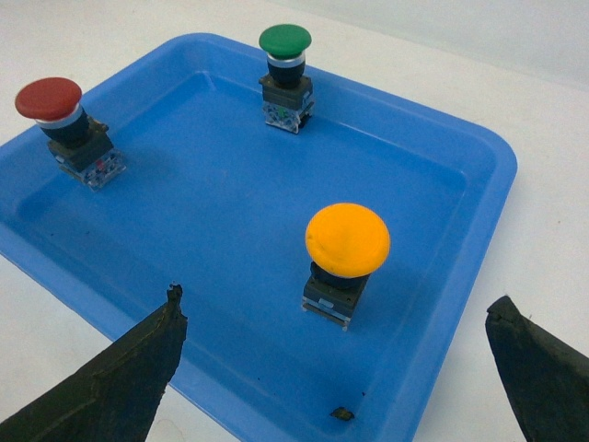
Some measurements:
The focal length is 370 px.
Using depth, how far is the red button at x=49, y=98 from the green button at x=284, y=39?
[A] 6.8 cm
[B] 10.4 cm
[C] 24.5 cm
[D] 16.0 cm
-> [D] 16.0 cm
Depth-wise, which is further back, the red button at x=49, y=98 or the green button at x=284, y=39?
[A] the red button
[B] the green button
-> [B] the green button
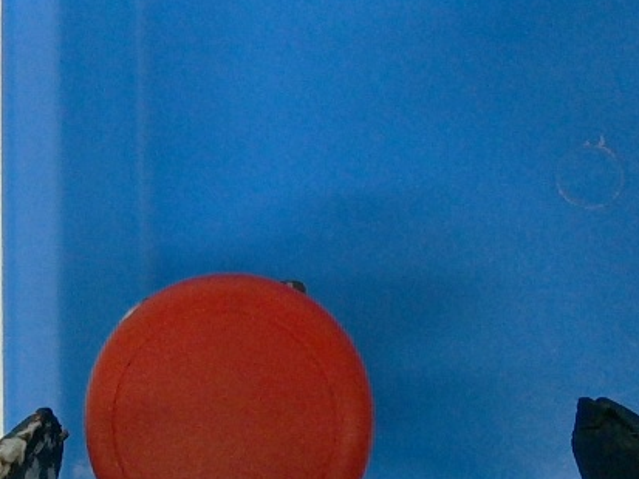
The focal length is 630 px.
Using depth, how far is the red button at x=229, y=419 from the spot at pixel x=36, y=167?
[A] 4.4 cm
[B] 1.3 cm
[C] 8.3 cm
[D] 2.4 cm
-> [C] 8.3 cm
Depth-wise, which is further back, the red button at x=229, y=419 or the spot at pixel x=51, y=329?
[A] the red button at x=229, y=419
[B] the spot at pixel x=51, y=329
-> [B] the spot at pixel x=51, y=329
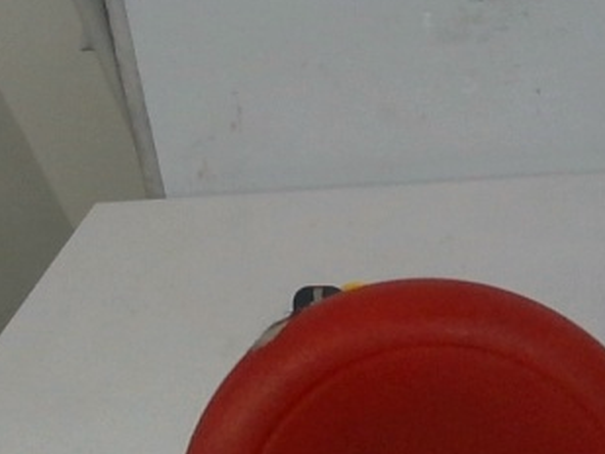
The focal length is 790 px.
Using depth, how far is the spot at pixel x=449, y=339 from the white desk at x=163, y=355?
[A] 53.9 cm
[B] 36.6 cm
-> [A] 53.9 cm
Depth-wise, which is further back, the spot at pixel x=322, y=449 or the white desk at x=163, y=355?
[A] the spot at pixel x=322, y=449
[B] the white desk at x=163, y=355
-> [B] the white desk at x=163, y=355
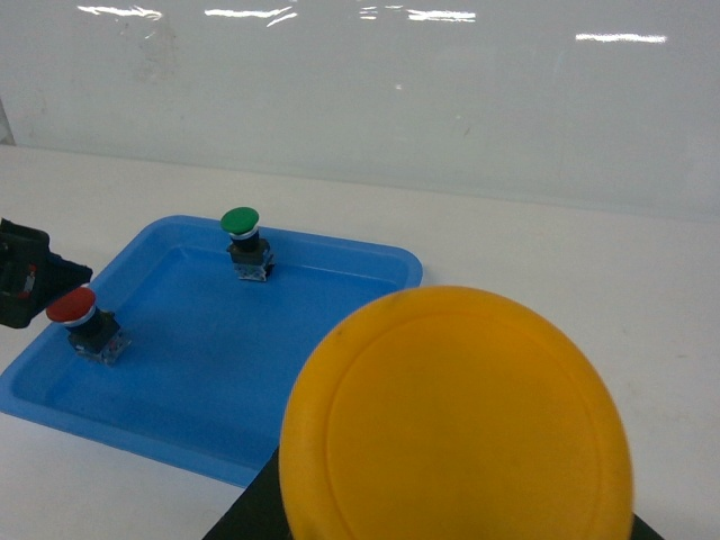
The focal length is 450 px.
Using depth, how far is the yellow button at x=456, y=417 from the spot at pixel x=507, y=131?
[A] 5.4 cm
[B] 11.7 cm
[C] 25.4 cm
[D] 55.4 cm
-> [D] 55.4 cm
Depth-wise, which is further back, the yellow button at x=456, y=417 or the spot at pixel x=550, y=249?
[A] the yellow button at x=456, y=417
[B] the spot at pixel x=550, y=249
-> [B] the spot at pixel x=550, y=249
